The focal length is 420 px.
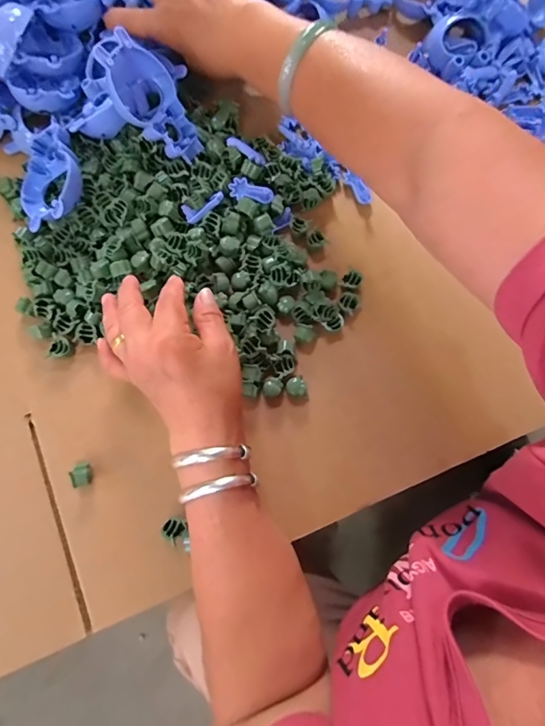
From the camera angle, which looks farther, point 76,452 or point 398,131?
point 76,452

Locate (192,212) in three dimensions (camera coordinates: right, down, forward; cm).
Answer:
(-7.0, -13.2, 37.2)

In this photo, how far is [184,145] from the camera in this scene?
37.8cm

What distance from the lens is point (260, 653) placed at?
10.55 inches

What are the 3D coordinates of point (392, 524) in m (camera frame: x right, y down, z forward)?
(0.205, 0.277, 0.722)

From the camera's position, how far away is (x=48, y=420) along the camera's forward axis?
0.352 m

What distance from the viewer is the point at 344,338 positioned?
0.375m

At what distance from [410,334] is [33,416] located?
332mm

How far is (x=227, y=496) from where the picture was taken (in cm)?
28.0

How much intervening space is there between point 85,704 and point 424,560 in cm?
71.2

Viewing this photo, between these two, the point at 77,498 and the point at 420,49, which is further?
the point at 420,49

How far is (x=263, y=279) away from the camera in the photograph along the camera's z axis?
372 mm

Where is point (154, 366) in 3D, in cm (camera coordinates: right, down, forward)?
(-7.5, 0.2, 26.9)

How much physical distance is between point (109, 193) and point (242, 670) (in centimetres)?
38.4

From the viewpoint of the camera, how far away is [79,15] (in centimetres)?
38.8

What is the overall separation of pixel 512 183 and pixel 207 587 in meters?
0.315

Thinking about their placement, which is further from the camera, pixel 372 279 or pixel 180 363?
pixel 372 279

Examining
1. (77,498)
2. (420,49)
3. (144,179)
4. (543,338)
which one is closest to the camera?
(543,338)

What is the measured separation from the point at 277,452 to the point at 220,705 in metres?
0.169

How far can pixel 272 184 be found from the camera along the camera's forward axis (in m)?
0.395

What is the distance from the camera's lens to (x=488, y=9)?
0.415m

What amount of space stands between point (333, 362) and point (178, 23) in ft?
1.042

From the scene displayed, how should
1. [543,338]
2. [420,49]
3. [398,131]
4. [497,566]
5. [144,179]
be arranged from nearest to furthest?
[543,338] < [497,566] < [398,131] < [144,179] < [420,49]
